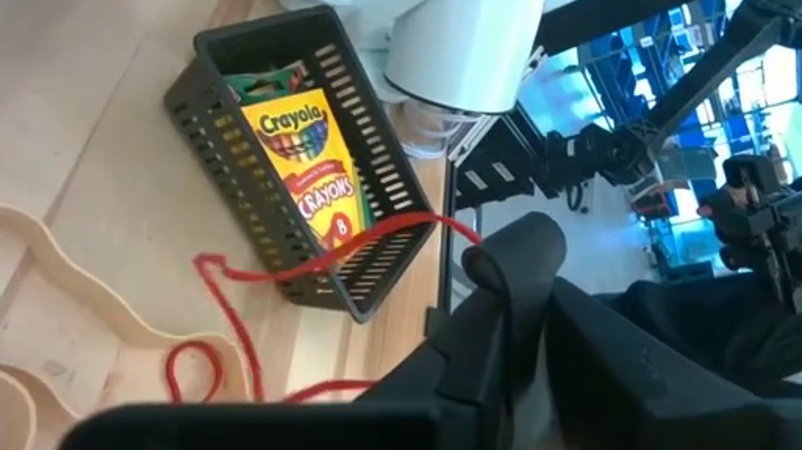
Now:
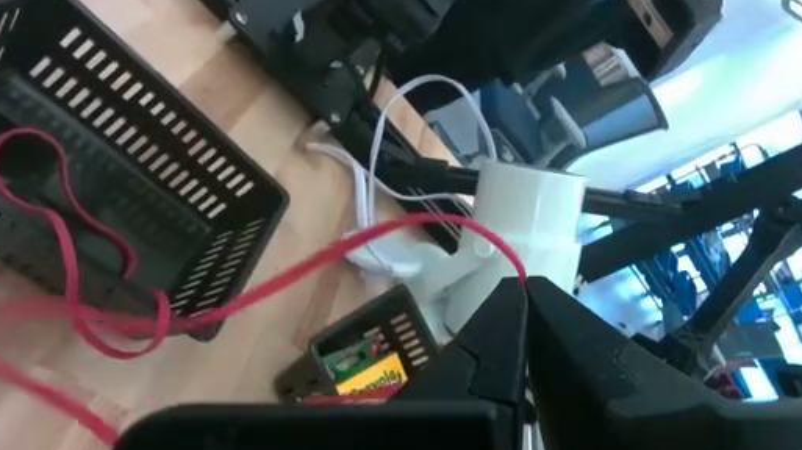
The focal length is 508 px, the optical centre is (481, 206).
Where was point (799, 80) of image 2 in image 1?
out of view
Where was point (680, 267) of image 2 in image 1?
[637, 90]
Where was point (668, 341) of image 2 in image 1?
[619, 131]
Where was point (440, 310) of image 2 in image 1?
[379, 60]
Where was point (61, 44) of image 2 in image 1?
out of view
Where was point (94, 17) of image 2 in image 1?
out of view
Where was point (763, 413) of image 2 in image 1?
on the gripper
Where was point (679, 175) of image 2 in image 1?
out of view
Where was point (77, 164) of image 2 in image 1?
out of view
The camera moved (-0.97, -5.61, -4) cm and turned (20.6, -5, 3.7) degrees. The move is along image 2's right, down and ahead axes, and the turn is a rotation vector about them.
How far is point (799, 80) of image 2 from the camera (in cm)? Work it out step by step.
In image 1: out of view, so can't triangulate
Depth by eye: about 406.2 cm
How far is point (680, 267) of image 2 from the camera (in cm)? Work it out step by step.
In image 1: (637, 90)
Lens distortion: small
Corrected for the turn = (637, 90) rotated by (-20.6, 5, -3.7) degrees = (682, 263)
Parallax in y = 263 - 267 = -4 px, too small to triangulate
Depth by eye: about 468.4 cm
